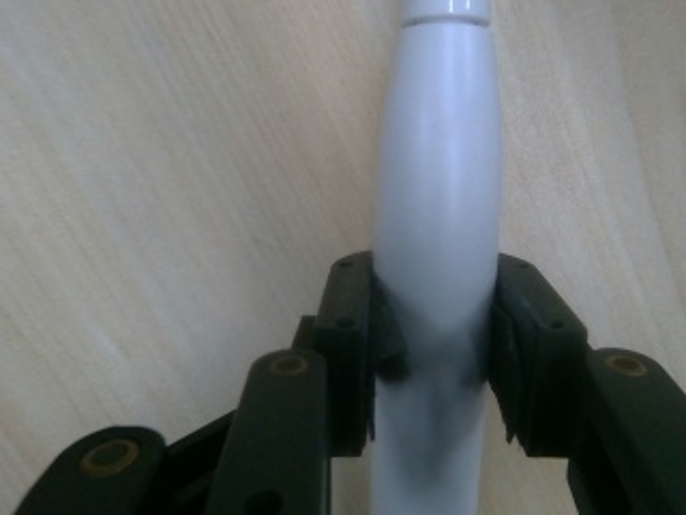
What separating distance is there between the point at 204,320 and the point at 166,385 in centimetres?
2.3

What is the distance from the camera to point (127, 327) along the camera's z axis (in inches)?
5.19

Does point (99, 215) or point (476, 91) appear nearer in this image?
point (476, 91)

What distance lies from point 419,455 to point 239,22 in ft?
0.343

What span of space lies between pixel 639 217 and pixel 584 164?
21 mm

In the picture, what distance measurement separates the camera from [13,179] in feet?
0.410

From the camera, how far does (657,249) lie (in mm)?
115

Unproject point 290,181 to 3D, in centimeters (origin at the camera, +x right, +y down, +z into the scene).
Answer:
(-1.3, -1.9, 11.9)

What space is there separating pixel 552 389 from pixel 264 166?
83 millimetres

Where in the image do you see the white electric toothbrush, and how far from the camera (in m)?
[438, 215], 0.081 m

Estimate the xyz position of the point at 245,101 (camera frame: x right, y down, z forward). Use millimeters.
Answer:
(-23, -38, 116)

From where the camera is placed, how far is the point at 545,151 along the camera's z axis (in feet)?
0.367

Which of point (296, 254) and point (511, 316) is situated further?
point (296, 254)

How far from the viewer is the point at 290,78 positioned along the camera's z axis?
0.372 ft

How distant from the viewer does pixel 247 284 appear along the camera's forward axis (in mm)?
126

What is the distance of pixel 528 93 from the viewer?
4.30 inches

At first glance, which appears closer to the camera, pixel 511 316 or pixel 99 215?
pixel 511 316

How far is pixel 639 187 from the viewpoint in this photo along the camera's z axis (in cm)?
11.2
